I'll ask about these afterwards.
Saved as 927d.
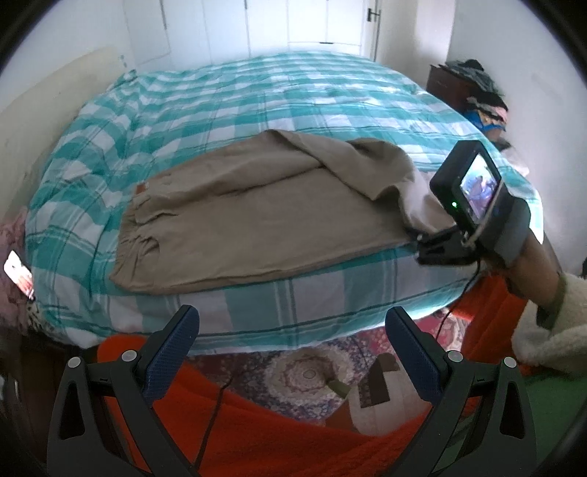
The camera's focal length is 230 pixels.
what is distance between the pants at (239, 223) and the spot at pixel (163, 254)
147 mm
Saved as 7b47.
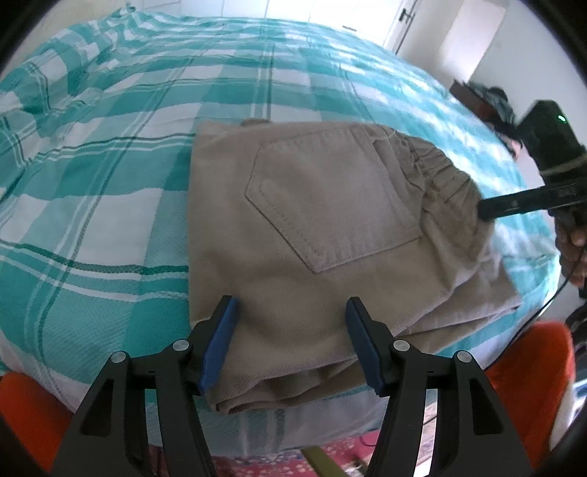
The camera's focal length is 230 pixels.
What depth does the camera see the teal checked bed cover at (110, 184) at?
183 mm
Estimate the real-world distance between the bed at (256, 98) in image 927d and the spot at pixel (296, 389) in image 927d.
1062 mm
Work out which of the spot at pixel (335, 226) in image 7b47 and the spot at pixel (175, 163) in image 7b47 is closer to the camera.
the spot at pixel (335, 226) in image 7b47
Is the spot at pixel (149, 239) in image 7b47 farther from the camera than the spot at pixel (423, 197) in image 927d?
nope
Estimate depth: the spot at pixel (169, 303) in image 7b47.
141 mm
